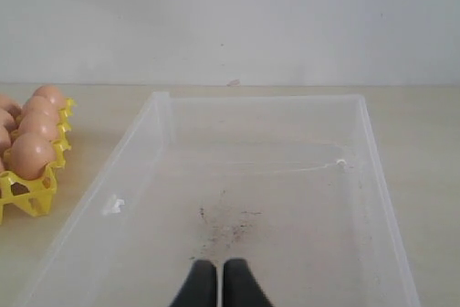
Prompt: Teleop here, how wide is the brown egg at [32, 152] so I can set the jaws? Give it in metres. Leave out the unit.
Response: 0.043

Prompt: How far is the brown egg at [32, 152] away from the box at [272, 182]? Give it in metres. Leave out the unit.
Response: 0.252

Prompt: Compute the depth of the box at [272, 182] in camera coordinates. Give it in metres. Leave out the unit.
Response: 0.474

